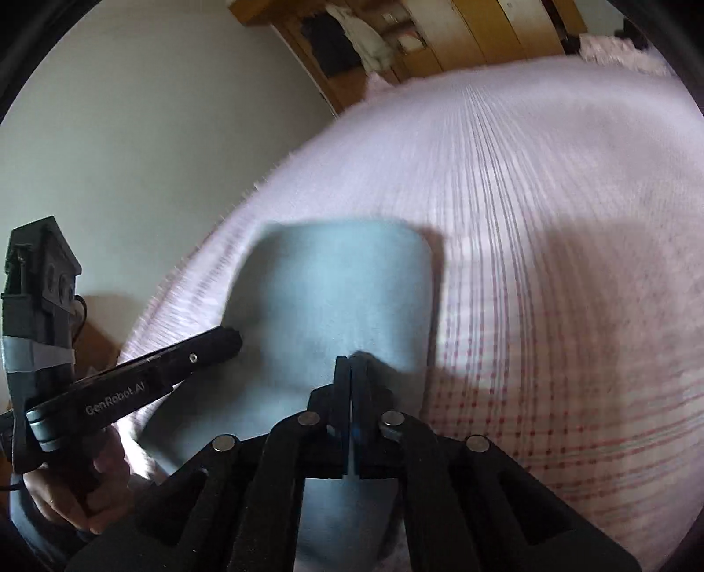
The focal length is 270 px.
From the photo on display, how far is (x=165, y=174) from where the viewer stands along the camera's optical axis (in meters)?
1.30

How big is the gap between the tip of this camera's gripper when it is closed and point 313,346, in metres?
0.03

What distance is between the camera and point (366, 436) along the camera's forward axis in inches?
2.87

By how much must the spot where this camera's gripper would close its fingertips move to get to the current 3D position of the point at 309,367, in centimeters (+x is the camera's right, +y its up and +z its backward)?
(-2.5, -0.5, -1.8)

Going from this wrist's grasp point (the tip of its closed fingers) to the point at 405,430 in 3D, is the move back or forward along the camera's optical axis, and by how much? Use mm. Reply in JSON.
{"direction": "back", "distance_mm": 59}

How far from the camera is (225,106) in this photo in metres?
1.64

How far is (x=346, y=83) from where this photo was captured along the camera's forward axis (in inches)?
97.32

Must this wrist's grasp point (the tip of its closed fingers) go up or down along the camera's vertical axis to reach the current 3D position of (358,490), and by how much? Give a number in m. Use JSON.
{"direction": "down", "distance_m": 0.047}

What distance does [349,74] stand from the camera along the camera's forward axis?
2.33m

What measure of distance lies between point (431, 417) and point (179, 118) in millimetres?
2190

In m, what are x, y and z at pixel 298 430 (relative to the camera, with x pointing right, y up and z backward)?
(-0.015, -0.039, -0.069)

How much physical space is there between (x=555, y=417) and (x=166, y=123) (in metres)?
2.17

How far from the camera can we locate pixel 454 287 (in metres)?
0.15

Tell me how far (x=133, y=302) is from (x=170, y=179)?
0.82 meters

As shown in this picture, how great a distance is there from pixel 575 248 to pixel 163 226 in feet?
5.95

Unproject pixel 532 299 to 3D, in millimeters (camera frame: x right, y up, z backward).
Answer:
(91, -3, -112)

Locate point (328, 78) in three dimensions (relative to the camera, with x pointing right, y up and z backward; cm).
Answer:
(-28.2, 264.4, -249.7)

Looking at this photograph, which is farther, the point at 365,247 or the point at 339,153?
the point at 339,153

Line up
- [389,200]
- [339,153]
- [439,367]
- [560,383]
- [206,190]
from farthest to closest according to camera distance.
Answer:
[206,190], [339,153], [389,200], [439,367], [560,383]

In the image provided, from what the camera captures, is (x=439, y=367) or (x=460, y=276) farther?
(x=460, y=276)

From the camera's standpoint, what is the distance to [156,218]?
4.208ft

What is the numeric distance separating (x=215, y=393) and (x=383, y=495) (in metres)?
0.13

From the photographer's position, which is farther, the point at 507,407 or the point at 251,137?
the point at 251,137

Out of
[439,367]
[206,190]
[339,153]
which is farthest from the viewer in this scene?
[206,190]

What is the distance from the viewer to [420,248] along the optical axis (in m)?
0.17

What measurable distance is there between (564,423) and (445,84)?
3.543 ft

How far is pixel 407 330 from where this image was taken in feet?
0.44
